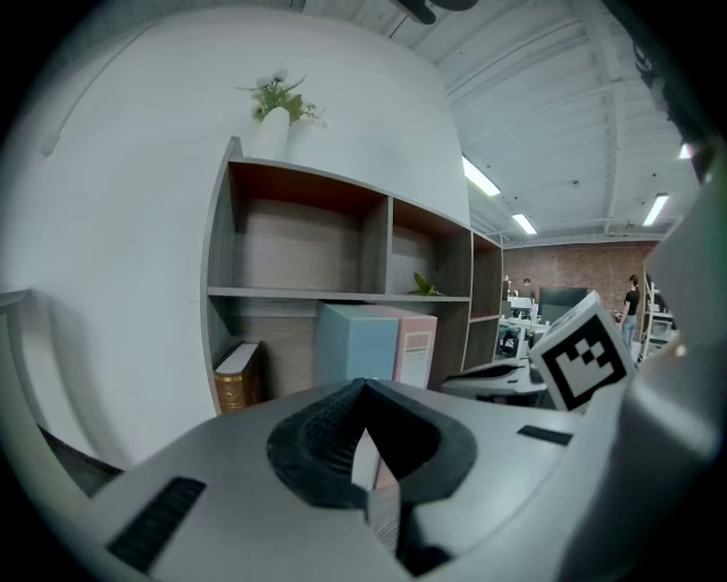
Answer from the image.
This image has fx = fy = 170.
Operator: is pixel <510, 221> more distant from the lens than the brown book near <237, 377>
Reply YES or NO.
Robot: YES
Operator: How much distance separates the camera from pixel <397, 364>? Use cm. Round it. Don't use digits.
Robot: Nineteen centimetres
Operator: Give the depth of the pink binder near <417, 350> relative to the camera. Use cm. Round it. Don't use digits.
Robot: Twenty centimetres
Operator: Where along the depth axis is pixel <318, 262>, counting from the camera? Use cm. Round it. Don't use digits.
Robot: Forty centimetres
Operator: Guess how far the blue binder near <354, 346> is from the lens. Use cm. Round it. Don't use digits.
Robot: Eighteen centimetres
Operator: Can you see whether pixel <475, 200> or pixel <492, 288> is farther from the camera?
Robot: Pixel <475, 200>
